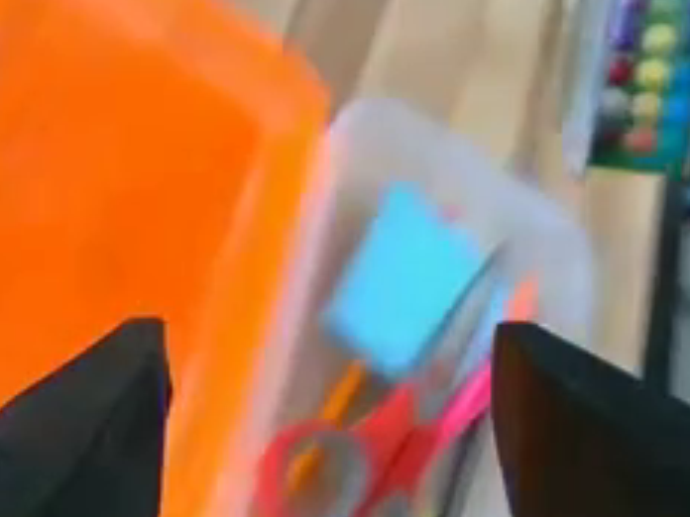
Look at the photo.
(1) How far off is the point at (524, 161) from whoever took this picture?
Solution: about 47.5 centimeters
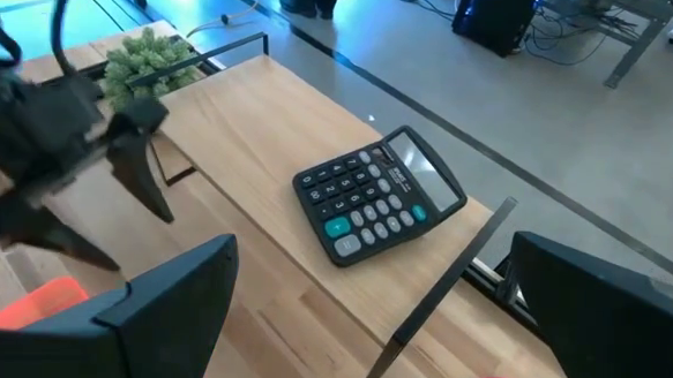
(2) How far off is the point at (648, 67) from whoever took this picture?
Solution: about 316.8 centimeters
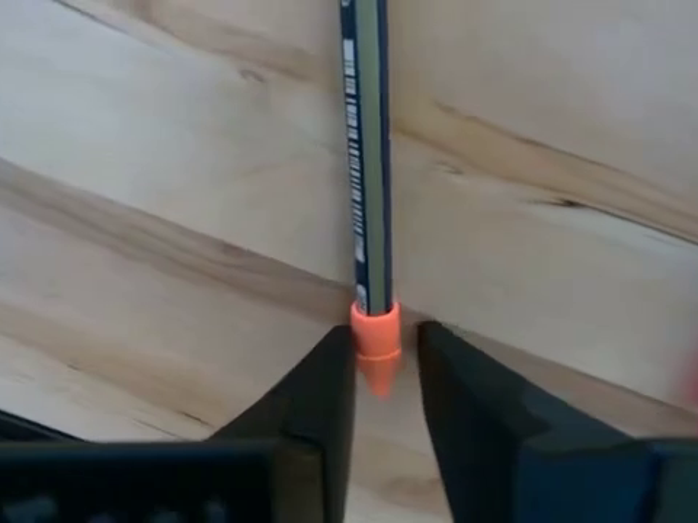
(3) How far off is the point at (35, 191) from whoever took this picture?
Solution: about 9.6 centimeters
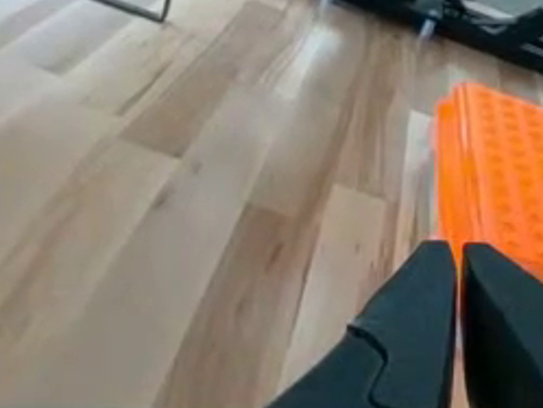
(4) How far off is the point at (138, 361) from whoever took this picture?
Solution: about 29.8 centimeters
